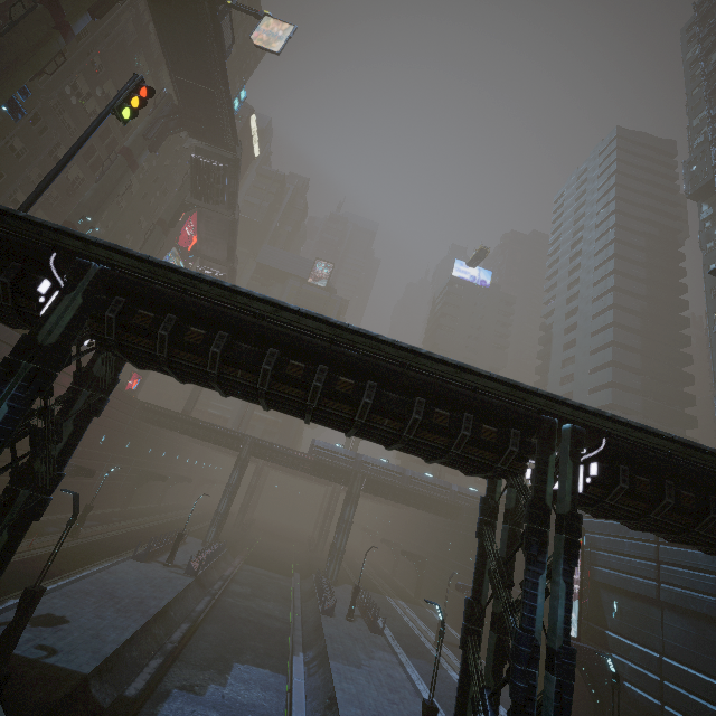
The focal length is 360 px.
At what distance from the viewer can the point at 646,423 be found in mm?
44312

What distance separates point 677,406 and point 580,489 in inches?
2058

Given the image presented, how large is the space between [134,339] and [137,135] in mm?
34402

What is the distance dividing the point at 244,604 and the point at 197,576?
4.34 meters

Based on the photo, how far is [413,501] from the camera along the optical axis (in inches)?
1658

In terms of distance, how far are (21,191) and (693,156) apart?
234 feet

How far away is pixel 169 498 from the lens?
200ft

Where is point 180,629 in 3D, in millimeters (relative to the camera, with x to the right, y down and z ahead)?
(-9666, 14789, 19516)

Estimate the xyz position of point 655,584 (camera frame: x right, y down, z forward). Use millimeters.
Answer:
(15660, 11944, 18875)

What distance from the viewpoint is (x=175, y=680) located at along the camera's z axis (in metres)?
16.3

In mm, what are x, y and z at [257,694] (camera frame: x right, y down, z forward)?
(-4825, 16199, 17250)

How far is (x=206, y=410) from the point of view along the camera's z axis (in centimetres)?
6719

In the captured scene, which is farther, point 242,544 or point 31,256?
point 242,544

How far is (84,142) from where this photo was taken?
1443 cm

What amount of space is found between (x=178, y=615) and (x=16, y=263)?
2279cm

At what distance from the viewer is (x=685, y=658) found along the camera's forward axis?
16.7 m

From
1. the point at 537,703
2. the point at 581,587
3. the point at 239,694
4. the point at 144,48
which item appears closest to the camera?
the point at 537,703

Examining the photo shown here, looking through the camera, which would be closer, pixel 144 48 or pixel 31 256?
pixel 31 256

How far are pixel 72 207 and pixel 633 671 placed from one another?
186ft

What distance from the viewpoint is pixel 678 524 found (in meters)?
9.98

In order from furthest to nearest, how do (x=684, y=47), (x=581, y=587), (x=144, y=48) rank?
(x=684, y=47), (x=144, y=48), (x=581, y=587)

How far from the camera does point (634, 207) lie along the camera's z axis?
2267 inches
